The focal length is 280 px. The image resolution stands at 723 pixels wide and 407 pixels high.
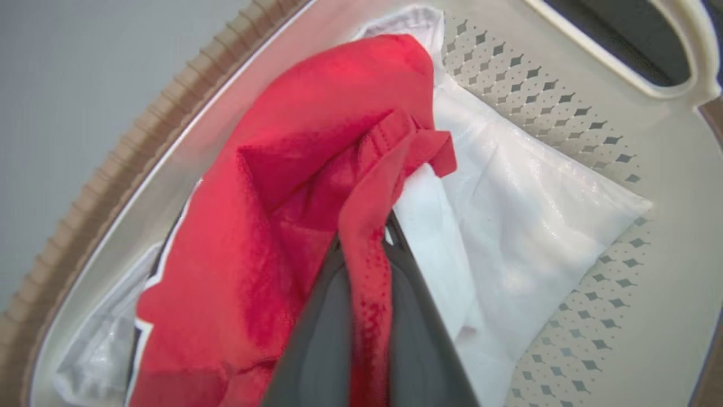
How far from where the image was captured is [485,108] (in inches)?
8.31

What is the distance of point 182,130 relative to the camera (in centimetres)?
12.5

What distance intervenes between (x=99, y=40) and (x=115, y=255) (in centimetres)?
28.2

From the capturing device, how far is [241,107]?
0.14m

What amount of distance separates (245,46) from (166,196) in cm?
8.4

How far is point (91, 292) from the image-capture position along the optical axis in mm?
119

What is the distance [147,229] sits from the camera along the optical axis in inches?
5.21

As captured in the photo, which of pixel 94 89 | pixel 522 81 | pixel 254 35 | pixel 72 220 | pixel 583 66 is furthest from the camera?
pixel 94 89

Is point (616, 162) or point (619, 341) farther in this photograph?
point (616, 162)

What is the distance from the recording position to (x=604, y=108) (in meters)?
0.16

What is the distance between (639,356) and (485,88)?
185 millimetres

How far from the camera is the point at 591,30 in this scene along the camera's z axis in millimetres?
139

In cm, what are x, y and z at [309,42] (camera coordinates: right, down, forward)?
(-3.1, -9.9, 15.6)

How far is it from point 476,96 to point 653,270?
0.16 m

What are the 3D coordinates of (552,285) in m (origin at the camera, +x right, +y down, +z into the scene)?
(0.129, 0.048, 0.183)

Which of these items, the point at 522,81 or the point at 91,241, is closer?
the point at 91,241

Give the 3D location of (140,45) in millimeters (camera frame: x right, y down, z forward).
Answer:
(-224, -171, 263)

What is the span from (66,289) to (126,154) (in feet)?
0.20

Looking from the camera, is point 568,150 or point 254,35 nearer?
point 254,35

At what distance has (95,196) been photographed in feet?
0.35

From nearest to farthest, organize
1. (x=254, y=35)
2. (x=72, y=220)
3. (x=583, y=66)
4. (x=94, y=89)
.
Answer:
1. (x=72, y=220)
2. (x=254, y=35)
3. (x=583, y=66)
4. (x=94, y=89)

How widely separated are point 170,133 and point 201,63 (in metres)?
0.03

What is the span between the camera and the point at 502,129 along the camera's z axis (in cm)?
20.8
